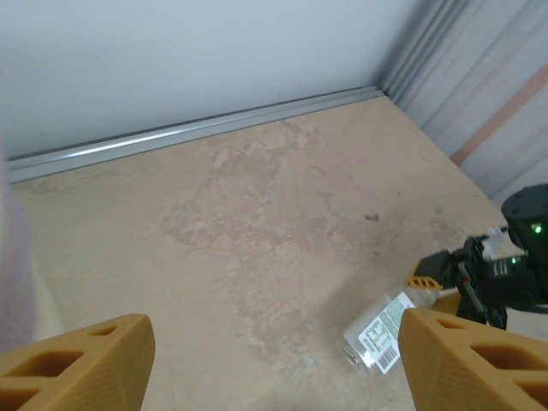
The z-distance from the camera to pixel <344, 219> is 58.2 cm.
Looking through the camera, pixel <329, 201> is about 59.6 cm away.
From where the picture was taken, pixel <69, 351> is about 7.1 cm away.
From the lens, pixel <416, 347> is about 8.3 cm away.
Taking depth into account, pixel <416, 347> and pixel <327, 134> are 65.2 cm apart.
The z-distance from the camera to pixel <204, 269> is 46.1 cm.
